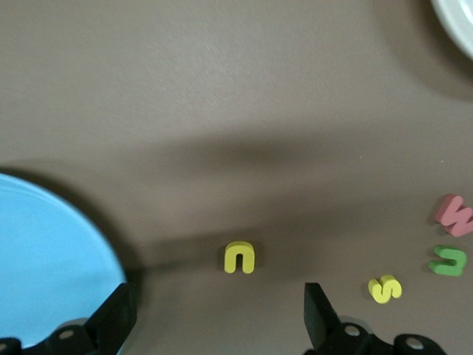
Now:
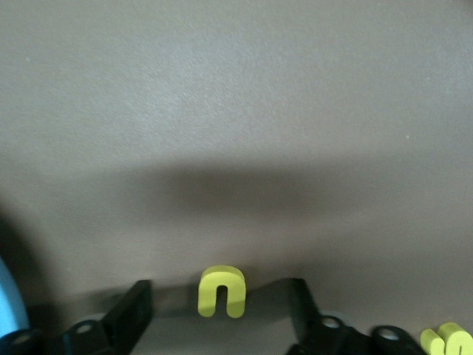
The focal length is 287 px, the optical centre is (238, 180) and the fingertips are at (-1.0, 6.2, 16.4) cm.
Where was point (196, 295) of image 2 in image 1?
[223, 259]
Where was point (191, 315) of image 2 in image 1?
[219, 272]
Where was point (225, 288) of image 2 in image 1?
[241, 255]
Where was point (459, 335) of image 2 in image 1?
[391, 282]
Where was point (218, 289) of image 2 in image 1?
[237, 256]
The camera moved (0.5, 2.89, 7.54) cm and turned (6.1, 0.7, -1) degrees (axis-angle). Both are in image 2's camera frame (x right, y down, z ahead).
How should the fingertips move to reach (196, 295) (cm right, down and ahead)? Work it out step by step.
Same point in image 1: (223, 259)
Lens distortion: small
Corrected for the turn = (223, 259) rotated by (-6.1, -0.7, 1) degrees = (217, 293)
Disparity in x = 217 - 196 = 21 px
Pixels from centre = 217 - 238 = -21 px
Depth = (focal length × move right - pixels from centre × move ahead) / disparity = (287 × 0.5 - (-21) × 7.54) / 21 = (143.5 - (-158.34)) / 21 = 301.84 / 21 = 14.4 cm
Right of the camera = (x - centre x) × depth / focal length = (196 - 238) × 14.4 / 287 = -2.1 cm
Down from the camera = (y - centre y) × depth / focal length = (295 - 180) × 14.4 / 287 = 5.8 cm
From the fingertips = (right, down, depth) - fingertips = (-2.1, 5.8, 14.4) - (-1.0, 6.2, 16.4) = (-1.1, -0.4, -2.0) cm
Between the fingers? yes
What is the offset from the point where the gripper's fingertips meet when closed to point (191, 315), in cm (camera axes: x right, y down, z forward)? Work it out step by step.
Same point in image 1: (219, 272)
Lens distortion: small
Corrected for the turn = (219, 272) rotated by (-6.1, -0.7, 1) degrees = (213, 307)
Disparity in x = 213 - 191 = 22 px
Pixels from centre = 213 - 238 = -25 px
Depth = (focal length × move right - pixels from centre × move ahead) / disparity = (287 × 0.5 - (-25) × 7.54) / 22 = (143.5 - (-188.5)) / 22 = 332 / 22 = 15.1 cm
Right of the camera = (x - centre x) × depth / focal length = (191 - 238) × 15.1 / 287 = -2.5 cm
Down from the camera = (y - centre y) × depth / focal length = (315 - 180) × 15.1 / 287 = 7.1 cm
From the fingertips = (right, down, depth) - fingertips = (-2.5, 7.1, 15.1) - (-1.0, 6.2, 16.4) = (-1.5, 0.9, -1.3) cm
Between the fingers? yes
